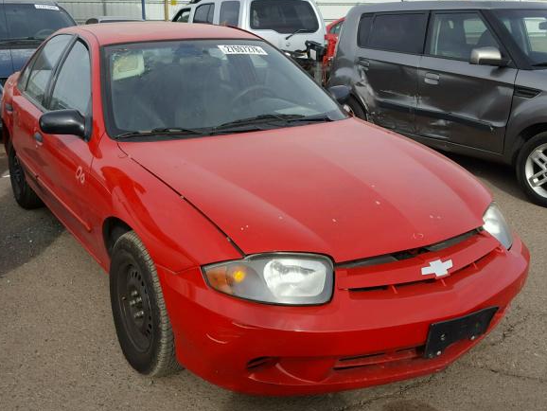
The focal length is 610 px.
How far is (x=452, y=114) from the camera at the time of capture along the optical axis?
5.82 metres

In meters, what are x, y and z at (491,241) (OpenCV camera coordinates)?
(0.95, 0.16, 2.67)

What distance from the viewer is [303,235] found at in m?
2.33

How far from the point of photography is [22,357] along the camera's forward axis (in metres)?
2.93

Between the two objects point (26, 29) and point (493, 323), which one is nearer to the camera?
point (493, 323)

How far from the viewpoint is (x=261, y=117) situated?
11.3 ft

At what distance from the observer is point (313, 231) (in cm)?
236

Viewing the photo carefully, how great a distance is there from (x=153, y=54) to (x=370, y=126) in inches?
53.6

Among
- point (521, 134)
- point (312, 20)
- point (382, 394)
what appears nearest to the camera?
point (382, 394)

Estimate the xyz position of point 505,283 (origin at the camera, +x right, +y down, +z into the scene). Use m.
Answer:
(0.96, 0.32, 2.53)

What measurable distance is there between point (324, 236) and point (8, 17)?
24.4 feet

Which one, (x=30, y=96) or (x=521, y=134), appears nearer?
(x=30, y=96)

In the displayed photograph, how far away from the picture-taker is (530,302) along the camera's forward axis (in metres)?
3.49

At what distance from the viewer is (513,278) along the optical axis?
2.58 m

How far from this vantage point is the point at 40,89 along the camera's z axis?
429 centimetres

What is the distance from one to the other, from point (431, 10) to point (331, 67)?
56.7 inches

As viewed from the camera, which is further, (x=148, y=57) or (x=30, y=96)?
(x=30, y=96)

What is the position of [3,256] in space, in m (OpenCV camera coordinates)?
(-1.86, 0.35, 4.14)

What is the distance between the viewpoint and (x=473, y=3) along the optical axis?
591cm

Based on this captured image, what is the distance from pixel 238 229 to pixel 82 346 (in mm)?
1237

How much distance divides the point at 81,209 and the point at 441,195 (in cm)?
189

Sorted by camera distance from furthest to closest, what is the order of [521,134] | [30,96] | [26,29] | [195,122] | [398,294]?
[26,29] → [521,134] → [30,96] → [195,122] → [398,294]

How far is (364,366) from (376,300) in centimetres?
28
